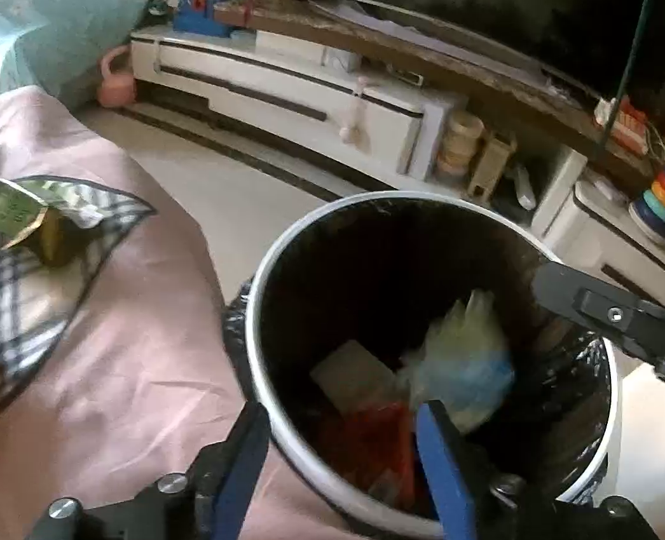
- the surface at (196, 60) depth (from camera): 109 centimetres
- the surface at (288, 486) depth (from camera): 13 centimetres
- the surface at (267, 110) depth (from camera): 108 centimetres
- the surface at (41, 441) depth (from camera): 13 centimetres
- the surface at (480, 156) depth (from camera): 93 centimetres
